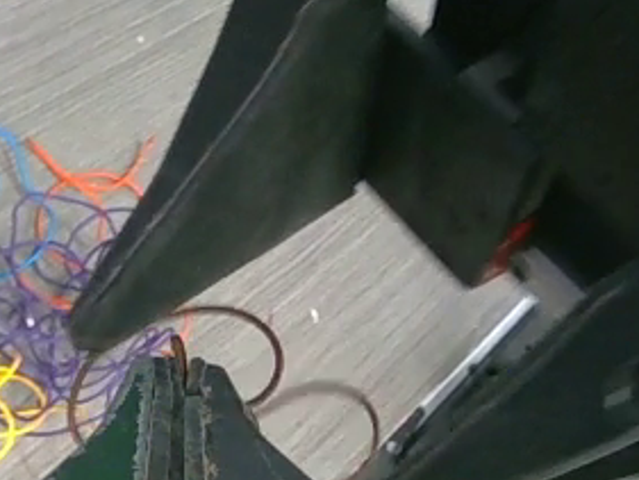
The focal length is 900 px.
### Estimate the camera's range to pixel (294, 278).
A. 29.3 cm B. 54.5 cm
B. 54.5 cm

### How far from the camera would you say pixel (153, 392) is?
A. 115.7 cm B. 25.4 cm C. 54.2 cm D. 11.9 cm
D. 11.9 cm

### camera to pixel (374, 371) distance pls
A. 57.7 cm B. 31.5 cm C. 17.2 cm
A. 57.7 cm

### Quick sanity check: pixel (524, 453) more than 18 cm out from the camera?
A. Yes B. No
B. No

